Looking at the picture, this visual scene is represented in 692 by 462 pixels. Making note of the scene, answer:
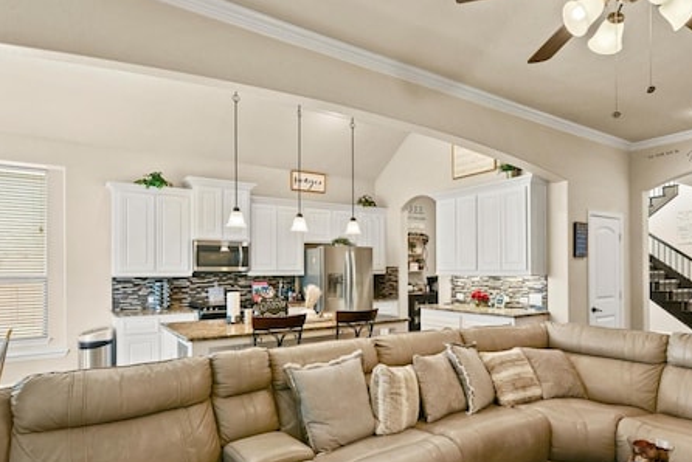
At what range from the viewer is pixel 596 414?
8.70 ft

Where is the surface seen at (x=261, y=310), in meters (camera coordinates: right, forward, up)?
(-0.81, 4.14, -0.79)

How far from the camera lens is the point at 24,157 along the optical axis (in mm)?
5419

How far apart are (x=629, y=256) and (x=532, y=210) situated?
164 centimetres

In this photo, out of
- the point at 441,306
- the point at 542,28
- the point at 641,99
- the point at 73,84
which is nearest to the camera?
the point at 542,28

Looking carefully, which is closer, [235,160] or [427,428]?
[427,428]

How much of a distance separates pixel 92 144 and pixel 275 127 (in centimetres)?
237

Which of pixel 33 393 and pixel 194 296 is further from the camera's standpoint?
pixel 194 296

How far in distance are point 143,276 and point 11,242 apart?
1482mm

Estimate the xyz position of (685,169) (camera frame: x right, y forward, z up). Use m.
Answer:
(4.15, 5.10, 0.74)

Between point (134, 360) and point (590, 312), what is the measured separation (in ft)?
18.4

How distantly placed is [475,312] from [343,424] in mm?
3389

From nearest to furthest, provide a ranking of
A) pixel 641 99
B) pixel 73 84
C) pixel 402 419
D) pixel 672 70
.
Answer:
1. pixel 402 419
2. pixel 672 70
3. pixel 641 99
4. pixel 73 84

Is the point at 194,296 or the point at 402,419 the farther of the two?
the point at 194,296

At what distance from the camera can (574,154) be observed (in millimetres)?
5034

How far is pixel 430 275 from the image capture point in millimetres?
9149

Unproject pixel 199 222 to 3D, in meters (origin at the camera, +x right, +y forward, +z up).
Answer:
(-2.01, 6.05, 0.09)

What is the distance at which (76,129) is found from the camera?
5.56 m

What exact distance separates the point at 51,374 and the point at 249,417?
0.95 meters

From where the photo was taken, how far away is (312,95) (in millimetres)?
3165

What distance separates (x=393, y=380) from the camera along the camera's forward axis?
8.55ft

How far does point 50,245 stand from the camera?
216 inches

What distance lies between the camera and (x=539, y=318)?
4.99 m
